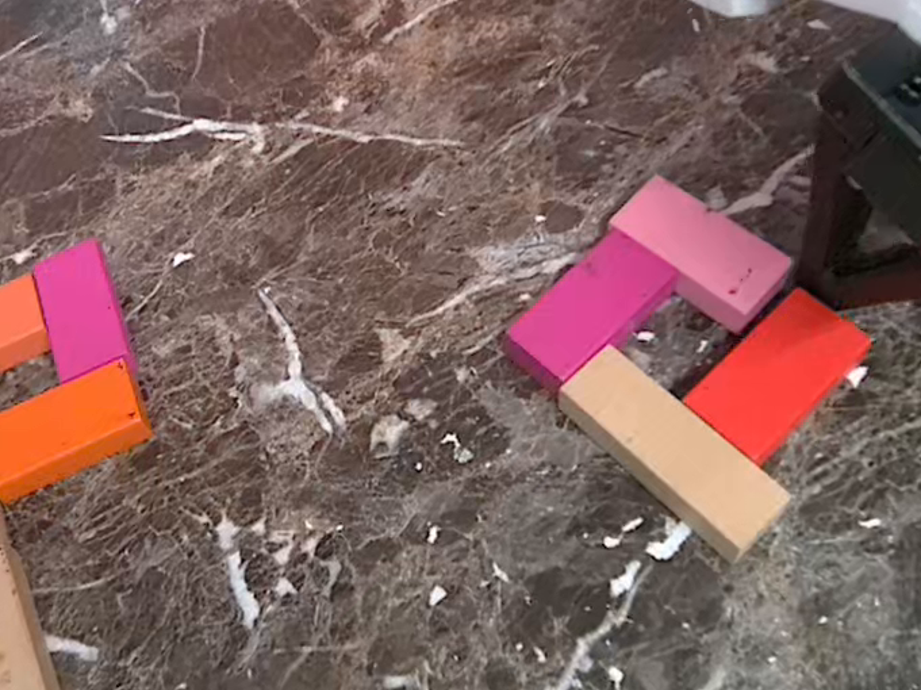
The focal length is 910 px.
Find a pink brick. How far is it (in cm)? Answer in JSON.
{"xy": [735, 271], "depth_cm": 32.5}
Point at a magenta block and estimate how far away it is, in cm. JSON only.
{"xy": [609, 292], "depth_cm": 33.0}
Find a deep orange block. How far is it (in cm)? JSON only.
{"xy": [798, 355], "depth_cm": 30.6}
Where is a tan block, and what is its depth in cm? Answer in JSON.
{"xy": [680, 456], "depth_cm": 29.6}
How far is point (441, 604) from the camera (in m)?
0.300
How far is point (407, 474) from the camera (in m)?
0.324
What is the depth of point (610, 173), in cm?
37.4
